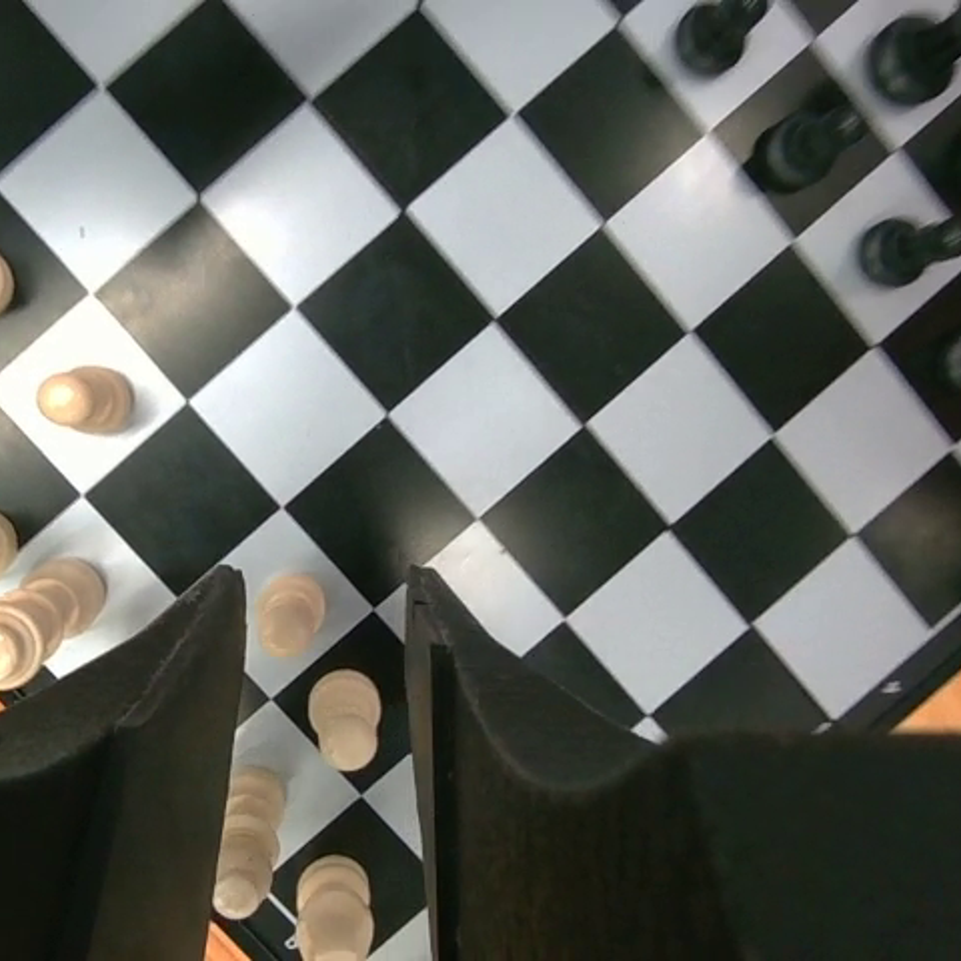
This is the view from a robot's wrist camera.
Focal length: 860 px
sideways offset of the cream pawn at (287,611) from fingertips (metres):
left 0.010
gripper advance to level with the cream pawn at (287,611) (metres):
0.016
